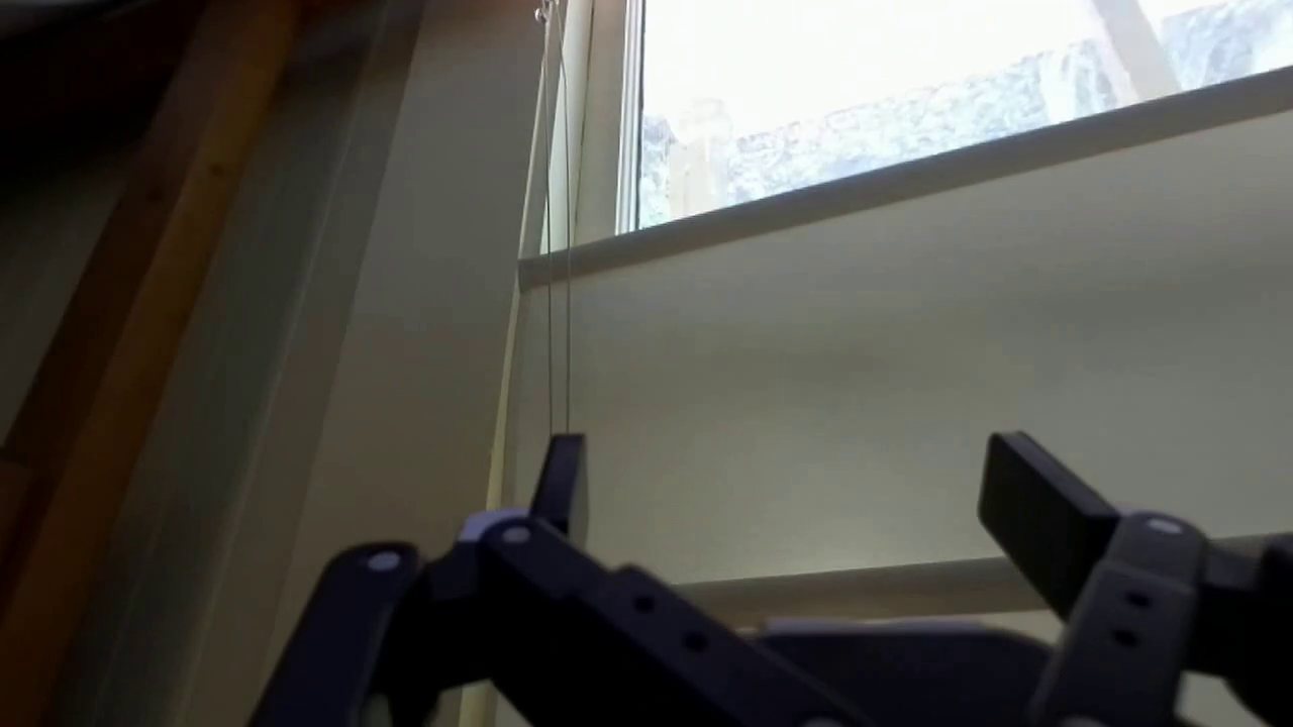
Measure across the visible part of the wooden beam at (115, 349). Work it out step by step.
Actual span ≈ 8.3 cm
Edges: (59, 329), (169, 369)
Apparent span = √((169 - 59)² + (369 - 329)²) = 117 px
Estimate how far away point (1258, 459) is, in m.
0.312
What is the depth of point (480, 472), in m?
0.451
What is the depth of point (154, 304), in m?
0.516
